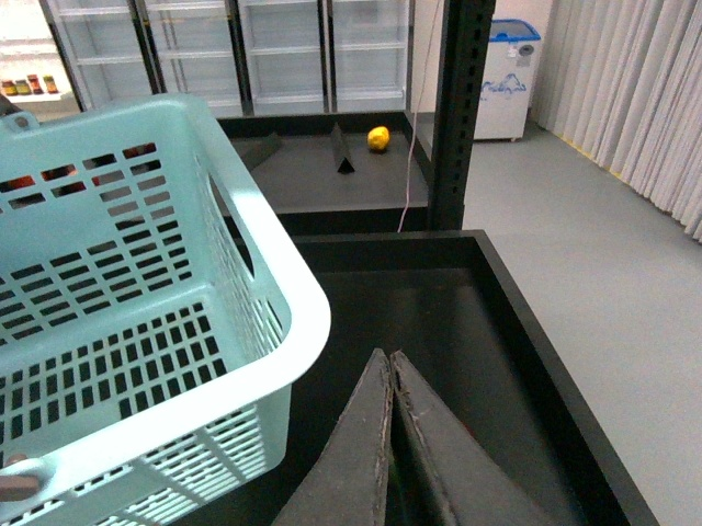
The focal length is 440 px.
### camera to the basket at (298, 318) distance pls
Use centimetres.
19.3

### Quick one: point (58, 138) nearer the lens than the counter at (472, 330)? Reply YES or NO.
YES

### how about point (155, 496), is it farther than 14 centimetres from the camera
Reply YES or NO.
YES

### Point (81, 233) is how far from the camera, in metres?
0.372

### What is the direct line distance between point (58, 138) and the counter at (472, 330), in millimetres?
599

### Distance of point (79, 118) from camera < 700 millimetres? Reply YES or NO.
YES

